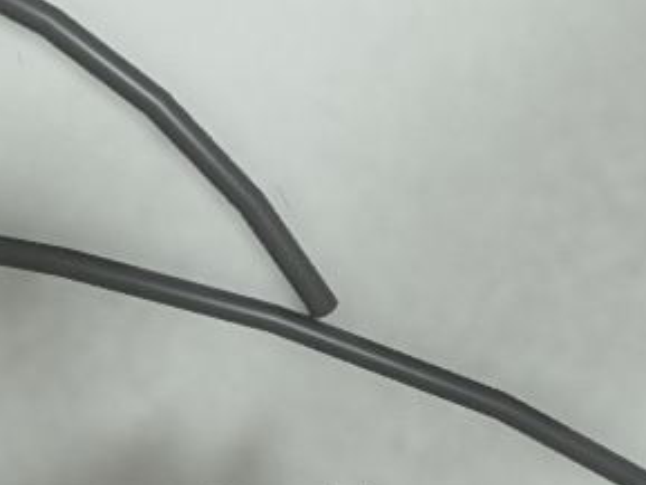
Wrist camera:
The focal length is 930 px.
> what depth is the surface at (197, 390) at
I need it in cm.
21.8 centimeters
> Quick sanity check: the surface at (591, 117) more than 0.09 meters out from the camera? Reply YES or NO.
YES
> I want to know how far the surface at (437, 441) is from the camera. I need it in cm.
22.1 centimeters
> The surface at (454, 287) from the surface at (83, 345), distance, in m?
0.085 meters
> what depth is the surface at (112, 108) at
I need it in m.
0.190 meters
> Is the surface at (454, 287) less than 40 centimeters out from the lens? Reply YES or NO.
YES
